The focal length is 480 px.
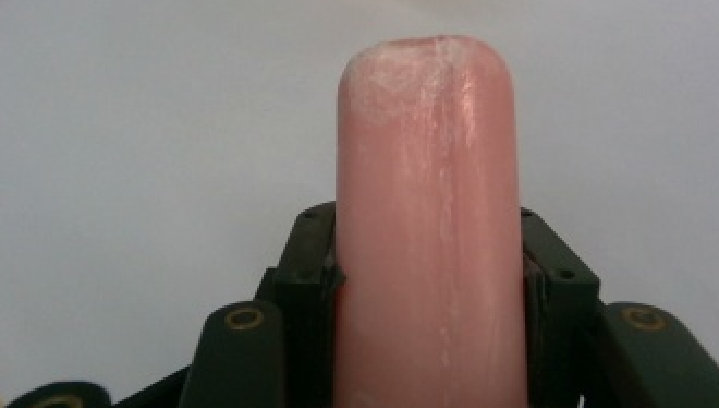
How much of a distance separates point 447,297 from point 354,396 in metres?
0.021

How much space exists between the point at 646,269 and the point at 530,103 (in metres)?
0.082

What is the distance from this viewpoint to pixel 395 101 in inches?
3.01

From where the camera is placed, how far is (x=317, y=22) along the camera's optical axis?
235mm

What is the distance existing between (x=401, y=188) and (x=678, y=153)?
0.558 ft

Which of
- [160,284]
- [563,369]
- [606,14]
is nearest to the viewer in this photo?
[563,369]

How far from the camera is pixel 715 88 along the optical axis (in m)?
0.198

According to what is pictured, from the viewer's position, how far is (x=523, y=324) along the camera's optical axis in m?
0.075

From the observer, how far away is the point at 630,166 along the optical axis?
0.190 meters

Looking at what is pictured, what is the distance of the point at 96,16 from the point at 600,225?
0.264 metres

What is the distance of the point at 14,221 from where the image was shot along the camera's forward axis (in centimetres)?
21.4

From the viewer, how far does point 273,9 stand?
24.2 cm

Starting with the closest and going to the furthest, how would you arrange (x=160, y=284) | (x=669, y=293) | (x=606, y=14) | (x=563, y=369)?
(x=563, y=369) → (x=669, y=293) → (x=160, y=284) → (x=606, y=14)

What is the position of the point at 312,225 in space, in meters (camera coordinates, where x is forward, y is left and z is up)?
(0.094, 0.009, -0.004)

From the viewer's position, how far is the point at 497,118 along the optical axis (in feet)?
0.253

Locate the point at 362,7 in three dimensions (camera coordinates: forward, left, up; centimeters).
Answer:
(23.5, -0.2, 9.7)

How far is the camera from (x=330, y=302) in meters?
0.076

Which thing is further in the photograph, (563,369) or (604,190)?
(604,190)

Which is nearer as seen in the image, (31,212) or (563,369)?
(563,369)

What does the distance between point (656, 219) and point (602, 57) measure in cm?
7.7

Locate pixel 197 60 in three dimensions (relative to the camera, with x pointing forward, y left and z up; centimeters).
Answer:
(23.5, 7.9, 7.0)

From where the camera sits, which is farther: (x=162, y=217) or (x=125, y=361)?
(x=162, y=217)

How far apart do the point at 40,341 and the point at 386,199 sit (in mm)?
186
